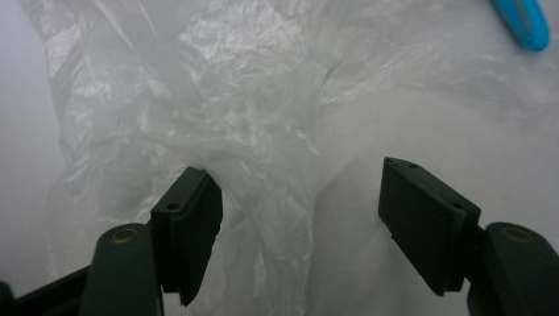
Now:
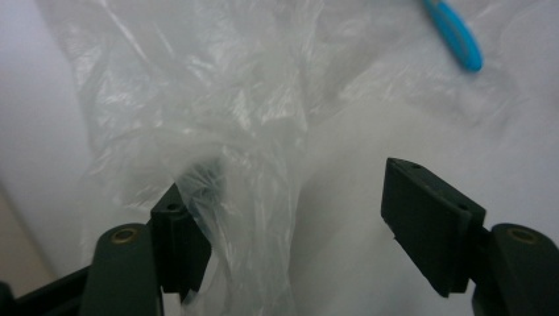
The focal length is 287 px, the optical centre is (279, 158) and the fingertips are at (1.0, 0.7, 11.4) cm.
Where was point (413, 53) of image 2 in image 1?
[454, 29]
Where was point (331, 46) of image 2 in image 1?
[348, 30]
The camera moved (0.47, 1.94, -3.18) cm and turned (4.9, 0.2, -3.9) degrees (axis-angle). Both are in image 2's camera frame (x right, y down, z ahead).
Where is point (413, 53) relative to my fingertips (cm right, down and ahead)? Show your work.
In image 1: (454, 29)
Lens distortion: small
Corrected for the turn = (454, 29) rotated by (-4.9, -0.2, 3.9) degrees = (454, 69)
Parallax in x = 454 - 413 = 41 px
Pixels from centre = 454 - 279 = 175 px
Depth = (focal length * move right - pixels from centre * move ahead) / parallax = (287 * 0.47 - 175 * (-3.18)) / 41 = (134.89 - (-556.5)) / 41 = 691.39 / 41 = 16.9 cm
Right of the camera = (x - centre x) * depth / focal length = (413 - 279) * 16.9 / 287 = 7.9 cm
Down from the camera = (y - centre y) * depth / focal length = (53 - 158) * 16.9 / 287 = -6.2 cm
Offset = (right, down, depth) - fingertips = (7.9, -6.2, 16.9) - (1.0, 0.7, 11.4) = (6.9, -6.9, 5.5) cm
If I closed now, would that point be between the fingertips? no
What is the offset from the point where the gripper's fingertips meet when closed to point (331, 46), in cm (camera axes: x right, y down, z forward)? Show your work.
In image 1: (348, 30)
Lens distortion: small
Corrected for the turn = (348, 30) rotated by (-4.9, -0.2, 3.9) degrees = (352, 63)
Parallax in x = 352 - 331 = 21 px
Pixels from centre = 352 - 279 = 73 px
Depth = (focal length * move right - pixels from centre * move ahead) / parallax = (287 * 0.47 - 73 * (-3.18)) / 21 = (134.89 - (-232.14)) / 21 = 367.03 / 21 = 17.5 cm
Right of the camera = (x - centre x) * depth / focal length = (331 - 279) * 17.5 / 287 = 3.2 cm
Down from the camera = (y - centre y) * depth / focal length = (46 - 158) * 17.5 / 287 = -6.8 cm
Offset = (right, down, depth) - fingertips = (3.2, -6.8, 17.5) - (1.0, 0.7, 11.4) = (2.2, -7.5, 6.1) cm
If I closed now, would that point be between the fingertips? no
